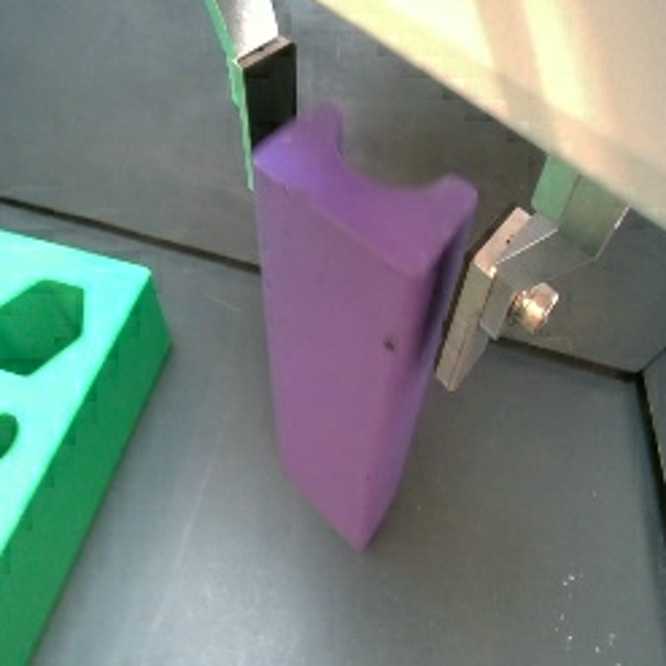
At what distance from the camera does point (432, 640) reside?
0.20 m

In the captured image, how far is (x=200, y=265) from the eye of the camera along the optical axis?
1.035 ft

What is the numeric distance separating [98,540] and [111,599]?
1.01 inches

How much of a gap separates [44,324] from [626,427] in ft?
1.17

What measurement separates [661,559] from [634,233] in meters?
0.14

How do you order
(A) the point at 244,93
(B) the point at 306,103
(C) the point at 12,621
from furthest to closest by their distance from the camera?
(B) the point at 306,103
(C) the point at 12,621
(A) the point at 244,93

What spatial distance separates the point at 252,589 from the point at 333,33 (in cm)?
26.0

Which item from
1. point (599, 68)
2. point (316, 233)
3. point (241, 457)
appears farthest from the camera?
point (241, 457)

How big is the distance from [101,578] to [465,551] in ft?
0.61

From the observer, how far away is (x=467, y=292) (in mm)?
101

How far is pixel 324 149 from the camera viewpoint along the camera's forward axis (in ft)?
0.40

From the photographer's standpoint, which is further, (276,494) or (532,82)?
(276,494)

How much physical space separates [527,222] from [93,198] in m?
0.33

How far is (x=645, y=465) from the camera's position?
249 mm

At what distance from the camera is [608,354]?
10.73 inches

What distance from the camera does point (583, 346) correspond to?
27.5 centimetres

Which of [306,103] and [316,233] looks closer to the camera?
[316,233]

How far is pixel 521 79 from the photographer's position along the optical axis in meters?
0.06

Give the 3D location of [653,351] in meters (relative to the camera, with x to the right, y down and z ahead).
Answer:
(0.203, 0.009, 0.267)

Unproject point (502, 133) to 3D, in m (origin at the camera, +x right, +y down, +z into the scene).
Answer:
(0.108, -0.095, 0.270)

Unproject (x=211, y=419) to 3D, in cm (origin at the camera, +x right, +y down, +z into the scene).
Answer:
(-7.3, 3.9, 25.3)

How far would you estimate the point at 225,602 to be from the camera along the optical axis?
20.3 cm

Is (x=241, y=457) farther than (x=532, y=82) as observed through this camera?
Yes
